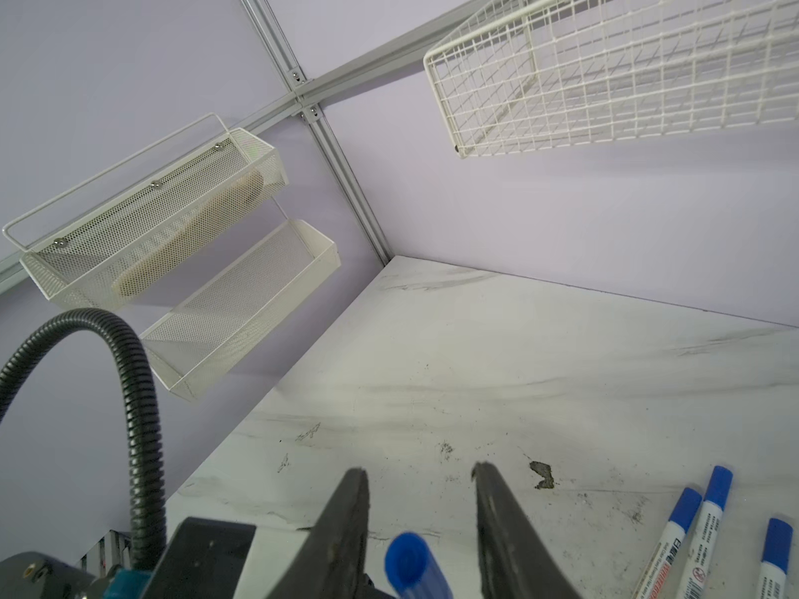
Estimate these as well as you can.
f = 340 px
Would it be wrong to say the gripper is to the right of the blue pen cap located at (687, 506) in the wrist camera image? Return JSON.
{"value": "yes"}

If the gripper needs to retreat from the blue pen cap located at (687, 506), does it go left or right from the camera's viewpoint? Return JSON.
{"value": "left"}

